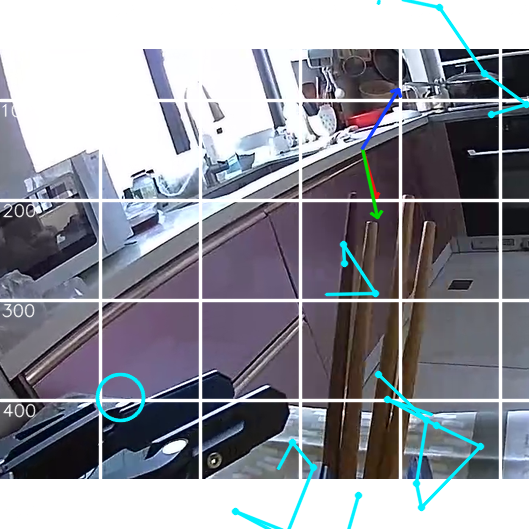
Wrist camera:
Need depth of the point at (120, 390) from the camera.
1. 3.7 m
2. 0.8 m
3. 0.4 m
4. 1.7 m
2
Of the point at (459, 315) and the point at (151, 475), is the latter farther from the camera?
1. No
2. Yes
1
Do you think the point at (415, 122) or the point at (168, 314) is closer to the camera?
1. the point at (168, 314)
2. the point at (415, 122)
1
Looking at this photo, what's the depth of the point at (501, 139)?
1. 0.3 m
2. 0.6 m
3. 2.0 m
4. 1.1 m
3
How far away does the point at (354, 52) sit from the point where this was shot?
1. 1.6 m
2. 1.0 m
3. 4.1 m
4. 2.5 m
4
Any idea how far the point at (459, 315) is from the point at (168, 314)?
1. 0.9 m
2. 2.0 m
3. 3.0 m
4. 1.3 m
4
